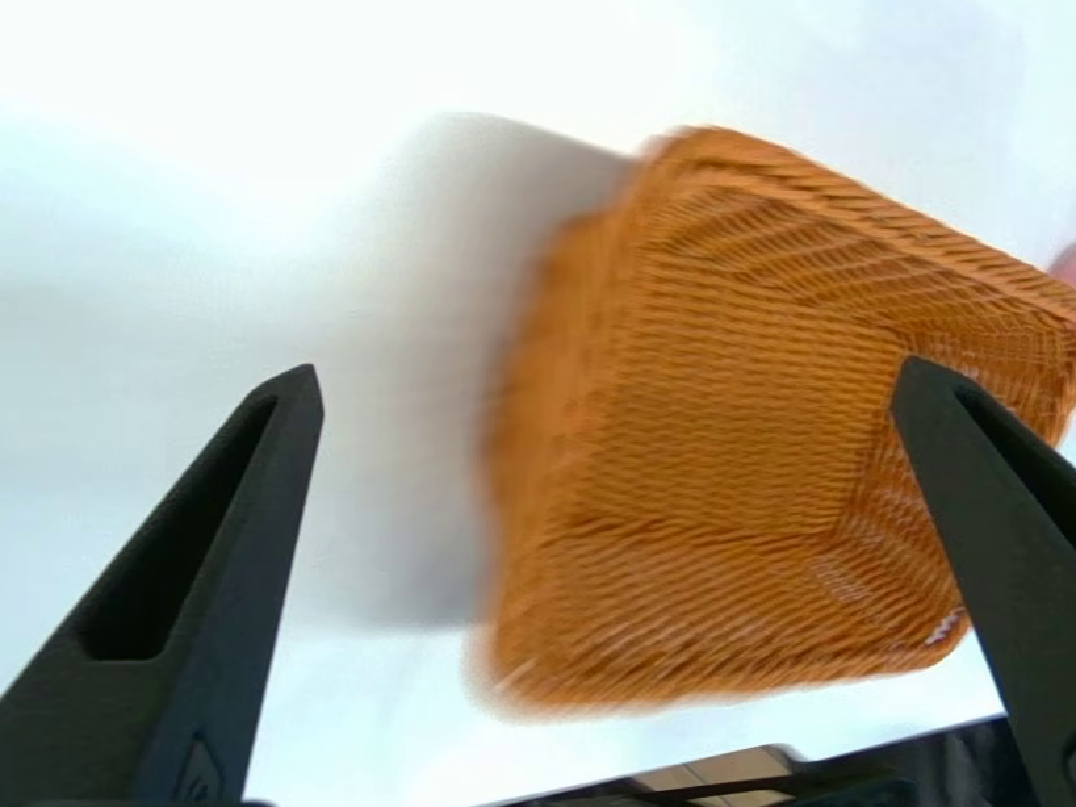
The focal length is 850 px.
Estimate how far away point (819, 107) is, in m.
0.367
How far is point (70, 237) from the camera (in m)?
0.242
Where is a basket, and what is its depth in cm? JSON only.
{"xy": [769, 443], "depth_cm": 40.7}
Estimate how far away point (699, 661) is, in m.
0.333
